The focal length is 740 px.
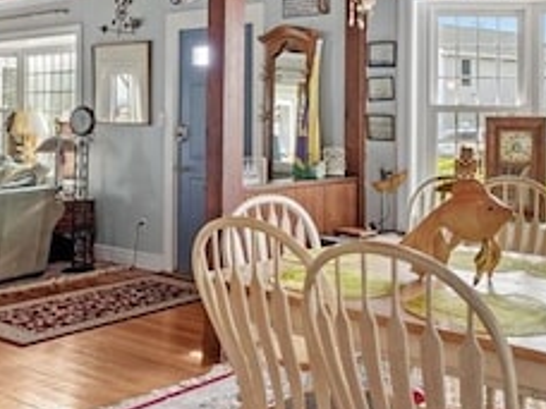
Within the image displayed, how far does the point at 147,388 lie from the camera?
3.66 metres

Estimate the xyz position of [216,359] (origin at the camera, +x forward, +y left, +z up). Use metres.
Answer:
(3.98, 0.24, -0.76)

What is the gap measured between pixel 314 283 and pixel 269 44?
3.82 metres

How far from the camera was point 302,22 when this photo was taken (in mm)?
4991

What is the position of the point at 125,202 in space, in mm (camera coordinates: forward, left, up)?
(6542, 1148, 51)

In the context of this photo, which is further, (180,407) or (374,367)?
(180,407)

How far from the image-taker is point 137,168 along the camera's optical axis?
21.0ft

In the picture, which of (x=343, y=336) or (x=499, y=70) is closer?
(x=343, y=336)

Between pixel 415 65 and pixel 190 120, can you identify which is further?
pixel 190 120

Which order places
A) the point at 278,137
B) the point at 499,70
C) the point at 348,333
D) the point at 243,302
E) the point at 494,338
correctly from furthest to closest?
the point at 278,137 → the point at 499,70 → the point at 243,302 → the point at 348,333 → the point at 494,338

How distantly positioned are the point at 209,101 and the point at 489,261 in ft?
7.00

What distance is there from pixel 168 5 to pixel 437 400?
5.04 metres

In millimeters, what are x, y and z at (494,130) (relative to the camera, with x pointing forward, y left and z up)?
(3916, -1211, 400)

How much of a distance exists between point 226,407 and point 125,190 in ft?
11.4

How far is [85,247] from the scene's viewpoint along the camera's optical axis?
649cm

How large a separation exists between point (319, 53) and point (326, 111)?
1.27 ft

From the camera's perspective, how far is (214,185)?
3.87 metres

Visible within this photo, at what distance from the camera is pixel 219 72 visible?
3.82 m

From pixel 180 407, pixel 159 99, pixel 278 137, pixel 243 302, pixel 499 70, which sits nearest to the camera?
pixel 243 302

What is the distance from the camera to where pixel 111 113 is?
6544 millimetres

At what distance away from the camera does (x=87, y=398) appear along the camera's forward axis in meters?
3.59

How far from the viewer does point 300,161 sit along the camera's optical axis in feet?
16.3

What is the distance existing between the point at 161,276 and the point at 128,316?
3.73 ft
